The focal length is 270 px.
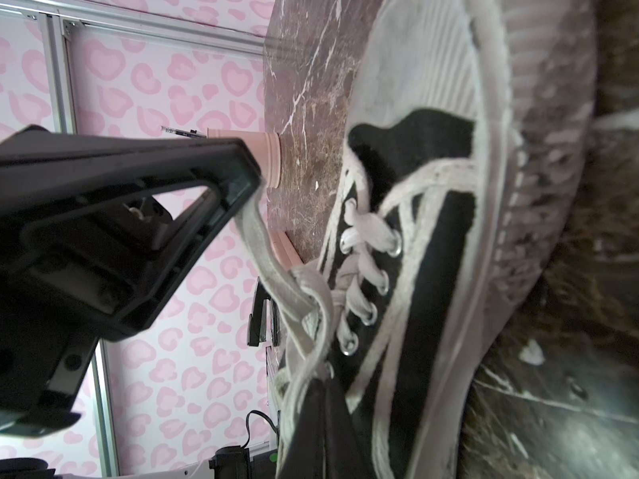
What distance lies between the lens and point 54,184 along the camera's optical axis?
0.074 metres

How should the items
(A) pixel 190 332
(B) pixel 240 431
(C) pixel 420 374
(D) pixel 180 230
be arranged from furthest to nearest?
1. (B) pixel 240 431
2. (A) pixel 190 332
3. (D) pixel 180 230
4. (C) pixel 420 374

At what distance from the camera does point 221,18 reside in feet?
1.859

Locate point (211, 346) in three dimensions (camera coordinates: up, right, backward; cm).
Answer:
(-27.0, -29.1, -72.8)

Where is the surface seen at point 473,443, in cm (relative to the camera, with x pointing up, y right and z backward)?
(-8.0, 6.5, -11.1)

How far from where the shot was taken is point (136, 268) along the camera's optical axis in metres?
0.107

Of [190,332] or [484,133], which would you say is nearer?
[484,133]

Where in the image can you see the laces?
(269, 266)

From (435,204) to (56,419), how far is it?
136 millimetres

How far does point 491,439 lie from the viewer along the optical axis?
103mm

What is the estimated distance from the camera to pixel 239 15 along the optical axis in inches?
21.98

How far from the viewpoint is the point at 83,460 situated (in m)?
0.669

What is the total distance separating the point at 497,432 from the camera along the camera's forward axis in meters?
0.101

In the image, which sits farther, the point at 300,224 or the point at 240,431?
the point at 240,431

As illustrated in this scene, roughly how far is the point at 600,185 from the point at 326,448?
0.315 feet

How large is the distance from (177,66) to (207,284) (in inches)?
19.10

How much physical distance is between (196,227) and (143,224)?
0.037 metres

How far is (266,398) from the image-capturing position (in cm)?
79.7
